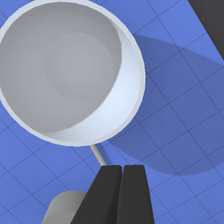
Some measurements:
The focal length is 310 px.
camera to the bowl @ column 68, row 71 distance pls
about 22.0 cm

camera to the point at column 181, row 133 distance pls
about 23.2 cm

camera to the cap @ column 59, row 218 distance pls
about 23.3 cm

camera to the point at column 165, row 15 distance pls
about 20.5 cm

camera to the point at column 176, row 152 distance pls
about 23.8 cm

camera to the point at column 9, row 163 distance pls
about 25.2 cm

